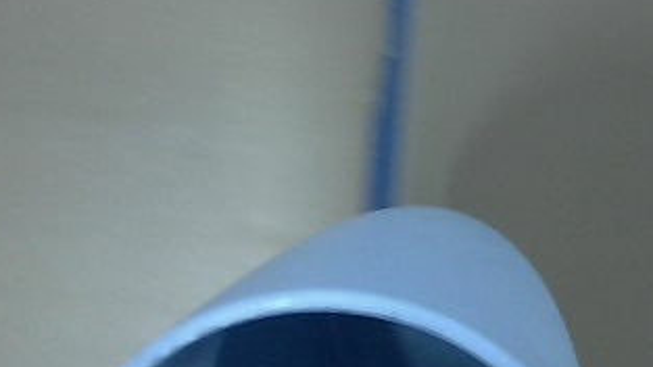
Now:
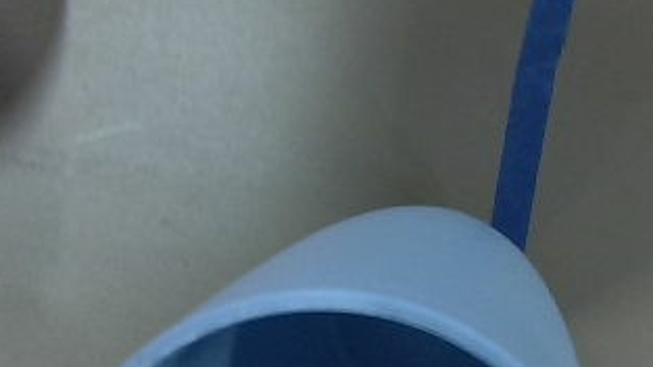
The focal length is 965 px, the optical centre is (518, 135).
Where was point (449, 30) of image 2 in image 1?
out of view
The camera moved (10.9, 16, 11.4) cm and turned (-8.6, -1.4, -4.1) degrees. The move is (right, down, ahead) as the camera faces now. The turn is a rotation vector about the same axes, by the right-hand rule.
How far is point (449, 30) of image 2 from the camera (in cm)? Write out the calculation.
Match in image 1: out of view, so can't triangulate
Estimated depth ≈ 23.4 cm
